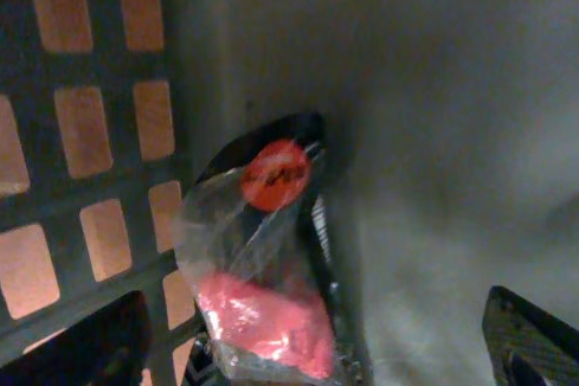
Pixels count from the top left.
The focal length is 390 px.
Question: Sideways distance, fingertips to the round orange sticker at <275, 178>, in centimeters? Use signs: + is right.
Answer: -1.1

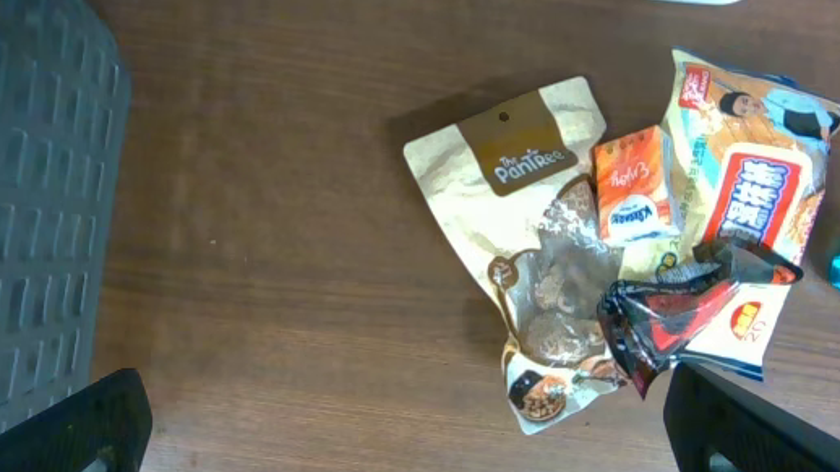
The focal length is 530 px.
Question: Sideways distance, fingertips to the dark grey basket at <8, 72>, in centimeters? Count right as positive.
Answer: -19.4

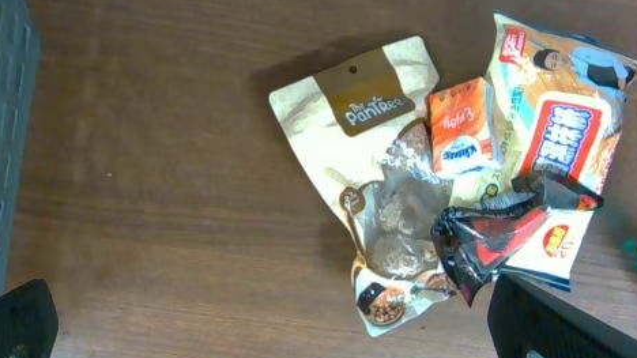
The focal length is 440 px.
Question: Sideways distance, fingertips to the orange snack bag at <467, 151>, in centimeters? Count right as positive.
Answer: +15.3

